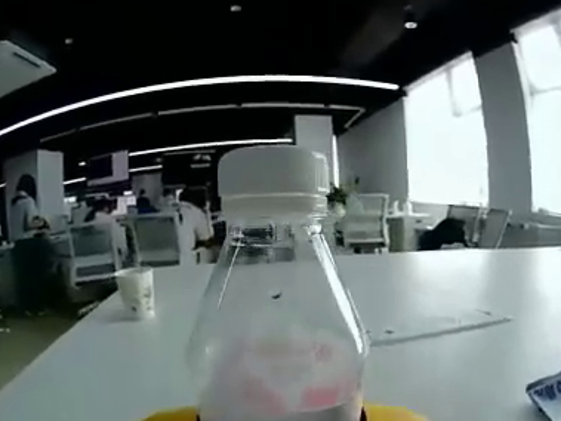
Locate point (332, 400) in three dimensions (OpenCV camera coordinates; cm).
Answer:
(1.5, 5.1, 7.3)

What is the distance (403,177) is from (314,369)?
15.693 feet

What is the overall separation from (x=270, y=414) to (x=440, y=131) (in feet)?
13.726

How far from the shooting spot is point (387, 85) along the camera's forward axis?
13.822 feet

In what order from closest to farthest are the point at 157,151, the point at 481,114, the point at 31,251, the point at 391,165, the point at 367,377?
the point at 367,377 → the point at 31,251 → the point at 481,114 → the point at 391,165 → the point at 157,151

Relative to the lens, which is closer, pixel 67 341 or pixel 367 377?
pixel 367 377

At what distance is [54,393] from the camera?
233 mm

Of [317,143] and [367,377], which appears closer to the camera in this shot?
[367,377]

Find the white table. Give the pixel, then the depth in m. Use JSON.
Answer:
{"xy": [79, 398], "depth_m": 0.234}

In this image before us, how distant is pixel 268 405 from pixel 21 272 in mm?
3597

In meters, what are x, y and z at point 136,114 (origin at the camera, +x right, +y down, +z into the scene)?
(-2.465, -1.787, 4.943)

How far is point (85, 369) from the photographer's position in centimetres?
29.4

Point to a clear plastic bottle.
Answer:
(277,368)

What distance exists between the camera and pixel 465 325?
38.6cm

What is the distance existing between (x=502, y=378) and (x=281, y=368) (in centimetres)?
32.1

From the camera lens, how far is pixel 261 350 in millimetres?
73

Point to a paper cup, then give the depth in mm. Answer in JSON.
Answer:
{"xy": [136, 294], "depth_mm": 468}

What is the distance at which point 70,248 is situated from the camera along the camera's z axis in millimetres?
2294

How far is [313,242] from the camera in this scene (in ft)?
0.286

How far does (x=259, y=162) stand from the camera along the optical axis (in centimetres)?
8.5
